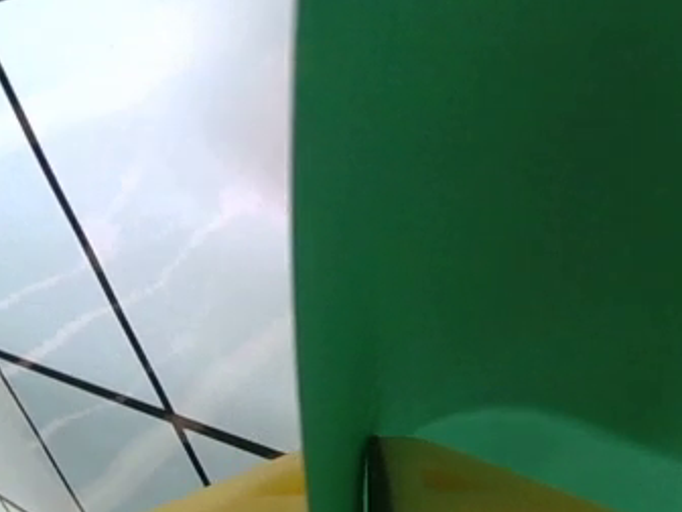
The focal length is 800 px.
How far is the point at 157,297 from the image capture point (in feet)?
0.525

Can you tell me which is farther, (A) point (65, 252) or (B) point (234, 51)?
(A) point (65, 252)

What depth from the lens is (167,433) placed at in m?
0.196

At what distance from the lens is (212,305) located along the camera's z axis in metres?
0.148

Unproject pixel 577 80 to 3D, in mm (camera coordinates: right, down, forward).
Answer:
(21, -16, 70)

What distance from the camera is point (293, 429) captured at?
0.510 feet

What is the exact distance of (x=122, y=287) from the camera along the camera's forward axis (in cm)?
16.8

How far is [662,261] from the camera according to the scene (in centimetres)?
7.8

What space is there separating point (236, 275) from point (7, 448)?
21.5 cm

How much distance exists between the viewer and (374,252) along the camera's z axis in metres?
0.087

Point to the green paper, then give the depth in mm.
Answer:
(614,198), 76 mm

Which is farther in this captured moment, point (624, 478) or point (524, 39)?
point (624, 478)

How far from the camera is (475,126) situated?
7.7 centimetres

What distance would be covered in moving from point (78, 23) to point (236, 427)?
87 mm

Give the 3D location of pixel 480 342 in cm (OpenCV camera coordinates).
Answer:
(1.6, 1.0, 9.5)

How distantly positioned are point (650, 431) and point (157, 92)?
0.083 meters

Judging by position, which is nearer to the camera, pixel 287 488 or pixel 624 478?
pixel 287 488

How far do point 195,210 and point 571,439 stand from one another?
0.226 ft
